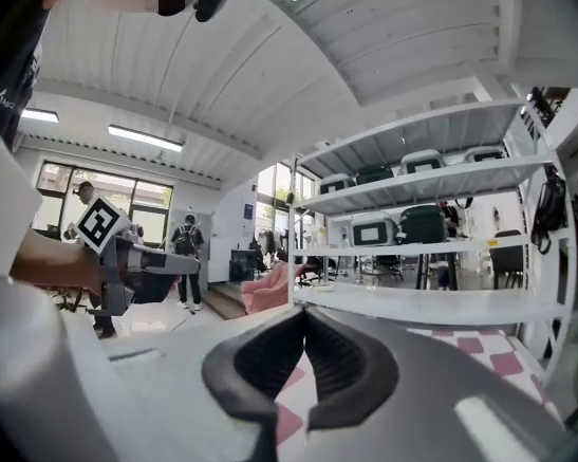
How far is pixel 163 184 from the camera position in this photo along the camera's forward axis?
3.431m

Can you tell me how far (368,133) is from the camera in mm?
983

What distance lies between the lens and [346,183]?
1.286 meters

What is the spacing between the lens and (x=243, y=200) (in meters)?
4.697

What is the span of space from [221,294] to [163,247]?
2022mm

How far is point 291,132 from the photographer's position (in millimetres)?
2432

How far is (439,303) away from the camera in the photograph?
74.2cm

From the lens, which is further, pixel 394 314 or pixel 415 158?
pixel 415 158

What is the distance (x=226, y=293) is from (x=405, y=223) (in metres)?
2.963

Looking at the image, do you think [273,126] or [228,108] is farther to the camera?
[273,126]

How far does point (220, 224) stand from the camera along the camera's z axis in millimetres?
4190

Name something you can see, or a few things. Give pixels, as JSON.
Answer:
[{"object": "cloth", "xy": [282, 419]}]

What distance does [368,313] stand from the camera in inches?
31.51

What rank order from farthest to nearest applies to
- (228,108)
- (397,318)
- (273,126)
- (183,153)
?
(183,153) → (273,126) → (228,108) → (397,318)

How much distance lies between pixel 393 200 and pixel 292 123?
1951mm

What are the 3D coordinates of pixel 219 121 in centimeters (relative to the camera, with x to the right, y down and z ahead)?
(-112.5, -171.0, 214.5)

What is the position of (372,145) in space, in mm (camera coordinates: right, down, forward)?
(669, -704, 1107)

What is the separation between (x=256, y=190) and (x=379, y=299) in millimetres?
4694
